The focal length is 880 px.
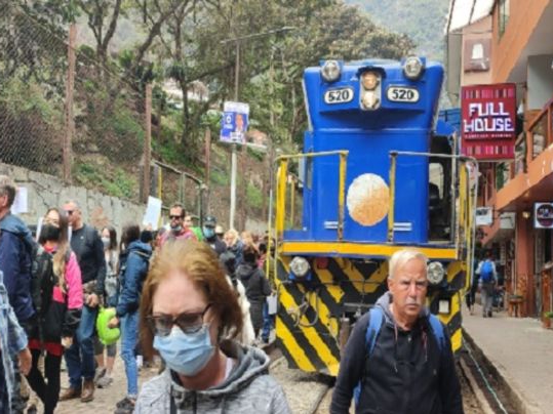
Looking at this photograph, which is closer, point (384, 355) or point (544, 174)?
point (384, 355)

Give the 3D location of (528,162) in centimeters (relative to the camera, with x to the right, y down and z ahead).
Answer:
(555, -98, 1943)

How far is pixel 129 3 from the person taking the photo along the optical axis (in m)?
30.0

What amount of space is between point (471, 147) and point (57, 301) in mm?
17772

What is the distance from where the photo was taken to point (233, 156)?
28.0 meters

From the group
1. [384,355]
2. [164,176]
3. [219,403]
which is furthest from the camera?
[164,176]

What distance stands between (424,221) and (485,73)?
3198 centimetres

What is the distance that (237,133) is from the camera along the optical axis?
25.3 m

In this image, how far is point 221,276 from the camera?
2.47m

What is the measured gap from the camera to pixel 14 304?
6.03 metres

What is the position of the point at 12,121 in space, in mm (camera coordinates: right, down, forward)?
(-3689, -1198, 12284)

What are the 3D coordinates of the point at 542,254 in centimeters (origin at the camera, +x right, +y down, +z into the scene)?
(729, 131, 2425)

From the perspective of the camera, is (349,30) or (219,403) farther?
(349,30)

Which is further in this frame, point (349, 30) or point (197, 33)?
point (349, 30)

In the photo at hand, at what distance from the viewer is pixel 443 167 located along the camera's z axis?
426 inches

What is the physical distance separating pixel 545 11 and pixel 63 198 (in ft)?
34.1

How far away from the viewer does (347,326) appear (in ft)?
29.6

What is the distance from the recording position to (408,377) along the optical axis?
4.48 meters

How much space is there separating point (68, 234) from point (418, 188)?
455cm

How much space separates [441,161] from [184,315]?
883 cm

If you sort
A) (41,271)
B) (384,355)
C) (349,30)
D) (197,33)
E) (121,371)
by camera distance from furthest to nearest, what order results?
1. (349,30)
2. (197,33)
3. (121,371)
4. (41,271)
5. (384,355)

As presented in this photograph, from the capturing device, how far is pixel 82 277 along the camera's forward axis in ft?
29.1

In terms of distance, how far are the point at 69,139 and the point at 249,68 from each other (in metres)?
22.2
